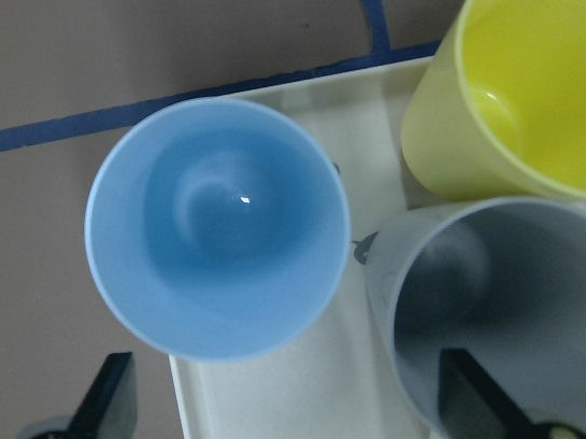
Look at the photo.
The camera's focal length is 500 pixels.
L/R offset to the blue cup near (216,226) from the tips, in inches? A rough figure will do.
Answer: 1 inch to the left
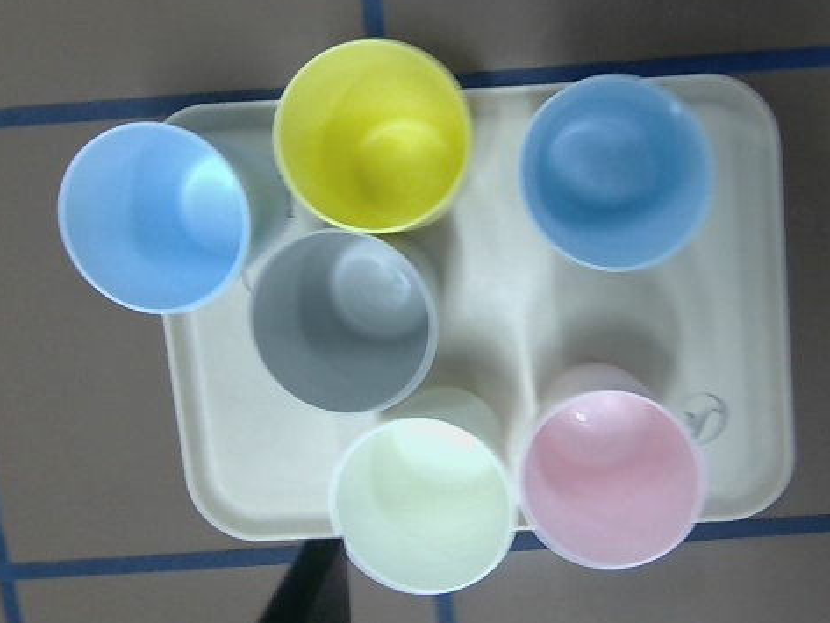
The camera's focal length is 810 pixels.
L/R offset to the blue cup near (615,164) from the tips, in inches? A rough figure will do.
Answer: 1 inch to the right
